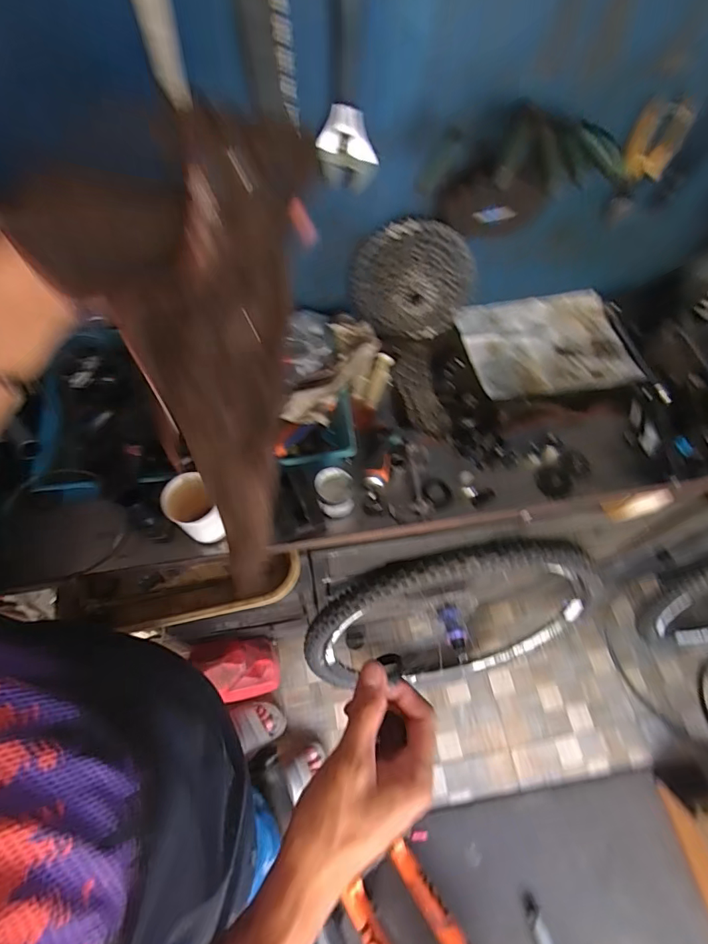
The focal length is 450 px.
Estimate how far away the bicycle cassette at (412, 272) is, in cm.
74.0
